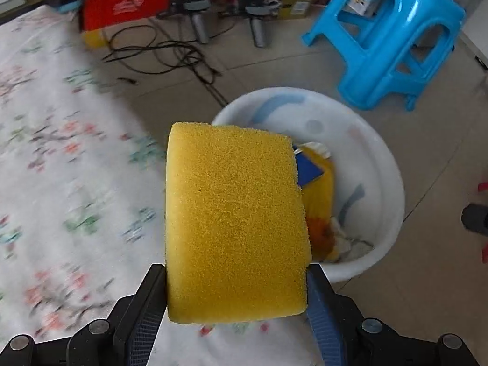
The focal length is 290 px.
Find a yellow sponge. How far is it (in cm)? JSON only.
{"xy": [236, 235], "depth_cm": 11.0}
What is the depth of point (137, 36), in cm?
65.9
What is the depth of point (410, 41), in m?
0.597
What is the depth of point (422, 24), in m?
0.549
